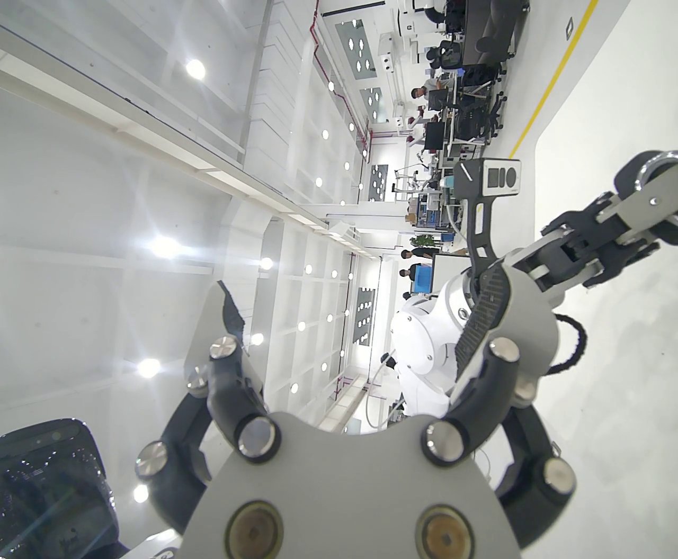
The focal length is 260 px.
1. How far are the spot at pixel 282,106 and the spot at pixel 326,358 from each other, in feet?
Approx. 20.2 ft.
2. If I'm looking through this camera, how far away is the spot at pixel 88,49, in feet?
Approx. 7.1 ft.
3. camera to the spot at pixel 326,358 distance pls
(Unit: feet)
Approx. 23.3 ft.
